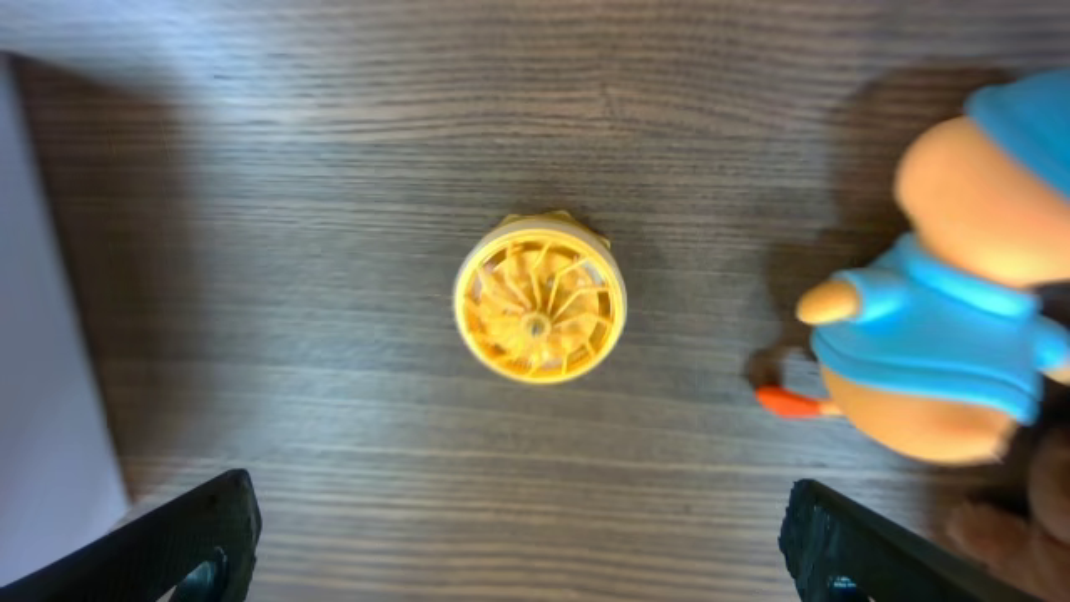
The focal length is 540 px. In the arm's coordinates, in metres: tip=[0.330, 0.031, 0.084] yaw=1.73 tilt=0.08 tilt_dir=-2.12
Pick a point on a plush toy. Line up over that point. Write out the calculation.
Plush toy: pixel (938, 343)
Going straight down, the gripper lands at: (546, 328)
Gap right in the image: about 0.099 m
Gap up in the image: about 0.007 m, ignoring height (the point only appears below the landing spot because of the viewpoint)
Image right, in the arm's axes = (cos(yaw), sin(yaw)) = (cos(1.73), sin(1.73)) = (-0.159, 0.987)
Image up, in the arm's axes = (-sin(yaw), cos(yaw)) = (-0.987, -0.159)
Move = gap right * image right + gap up * image up = 0.099 * (-0.159, 0.987) + 0.007 * (-0.987, -0.159) = (-0.023, 0.097) m
Goal = tip + move = (0.330, 0.031) + (-0.023, 0.097) = (0.307, 0.128) m
Distance to move = sqrt((-0.023)^2 + 0.097^2) = 0.100 m
Already lined up (within 0.02 m)? 0.100 >= 0.02, so no
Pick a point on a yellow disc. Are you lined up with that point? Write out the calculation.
Yellow disc: pixel (540, 298)
Going straight down, the gripper lands at: (546, 328)
Gap right in the image: about -0.002 m
Gap up in the image: about 0.009 m
Image right, in the arm's axes = (cos(yaw), sin(yaw)) = (cos(1.73), sin(1.73)) = (-0.159, 0.987)
Image up, in the arm's axes = (-sin(yaw), cos(yaw)) = (-0.987, -0.159)
Move = gap right * image right + gap up * image up = -0.002 * (-0.159, 0.987) + 0.009 * (-0.987, -0.159) = (-0.009, -0.003) m
Goal = tip + move = (0.330, 0.031) + (-0.009, -0.003) = (0.321, 0.028) m
Distance to move = sqrt((-0.009)^2 + (-0.003)^2) = 0.009 m
Lined up (within 0.02 m)? 0.009 < 0.02, so yes
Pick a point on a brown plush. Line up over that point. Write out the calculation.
Brown plush: pixel (1020, 545)
Going straight down, the gripper lands at: (546, 328)
Gap right in the image: about 0.164 m
Gap up in the image: about -0.078 m
Image right, in the arm's axes = (cos(yaw), sin(yaw)) = (cos(1.73), sin(1.73)) = (-0.159, 0.987)
Image up, in the arm's axes = (-sin(yaw), cos(yaw)) = (-0.987, -0.159)
Move = gap right * image right + gap up * image up = 0.164 * (-0.159, 0.987) + (-0.078) * (-0.987, -0.159) = (0.051, 0.174) m
Goal = tip + move = (0.330, 0.031) + (0.051, 0.174) = (0.381, 0.205) m
Distance to move = sqrt(0.051^2 + 0.174^2) = 0.181 m
Already lined up (within 0.02 m)? 0.181 >= 0.02, so no
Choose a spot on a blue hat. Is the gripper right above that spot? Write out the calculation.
Blue hat: pixel (1020, 111)
Going straight down, the gripper lands at: (546, 328)
Gap right in the image: about 0.106 m
Gap up in the image: about 0.063 m
Image right, in the arm's axes = (cos(yaw), sin(yaw)) = (cos(1.73), sin(1.73)) = (-0.159, 0.987)
Image up, in the arm's axes = (-sin(yaw), cos(yaw)) = (-0.987, -0.159)
Move = gap right * image right + gap up * image up = 0.106 * (-0.159, 0.987) + 0.063 * (-0.987, -0.159) = (-0.079, 0.095) m
Goal = tip + move = (0.330, 0.031) + (-0.079, 0.095) = (0.251, 0.126) m
Distance to move = sqrt((-0.079)^2 + 0.095^2) = 0.124 m
Lined up (within 0.02 m)? 0.124 >= 0.02, so no
